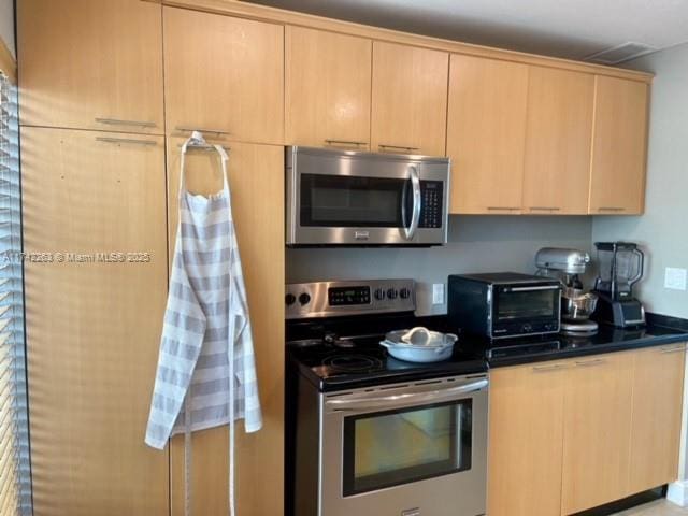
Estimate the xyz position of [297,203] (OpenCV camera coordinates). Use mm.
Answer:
(-190, -220, 2057)

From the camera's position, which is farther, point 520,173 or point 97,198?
point 520,173

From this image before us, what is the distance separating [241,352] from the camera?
1954 millimetres

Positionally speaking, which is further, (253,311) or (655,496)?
(655,496)

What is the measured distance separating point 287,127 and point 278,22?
411mm

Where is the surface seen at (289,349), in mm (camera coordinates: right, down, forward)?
(-247, 418, 2307)

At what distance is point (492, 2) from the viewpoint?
2.21 m

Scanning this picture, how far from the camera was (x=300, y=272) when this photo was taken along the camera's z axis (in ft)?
8.13

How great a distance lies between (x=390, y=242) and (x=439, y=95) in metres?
0.74

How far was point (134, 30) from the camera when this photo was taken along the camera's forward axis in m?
1.80

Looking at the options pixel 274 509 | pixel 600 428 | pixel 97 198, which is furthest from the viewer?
pixel 600 428

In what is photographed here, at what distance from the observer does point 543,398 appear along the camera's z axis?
2348 millimetres

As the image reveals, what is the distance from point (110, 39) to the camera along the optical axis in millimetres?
1767

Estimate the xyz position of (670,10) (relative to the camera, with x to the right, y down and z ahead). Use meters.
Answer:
(1.47, -1.11, 2.28)

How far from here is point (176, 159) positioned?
6.15ft

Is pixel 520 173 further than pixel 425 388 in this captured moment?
Yes

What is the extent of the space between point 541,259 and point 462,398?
4.01 ft

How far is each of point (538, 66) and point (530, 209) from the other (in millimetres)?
728

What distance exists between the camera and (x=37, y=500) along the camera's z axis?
1.77m

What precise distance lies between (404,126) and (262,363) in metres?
1.22

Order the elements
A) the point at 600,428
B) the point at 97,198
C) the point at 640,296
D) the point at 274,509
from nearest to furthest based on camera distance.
the point at 97,198
the point at 274,509
the point at 600,428
the point at 640,296

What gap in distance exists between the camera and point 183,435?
1928 millimetres

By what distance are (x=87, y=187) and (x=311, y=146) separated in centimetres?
86
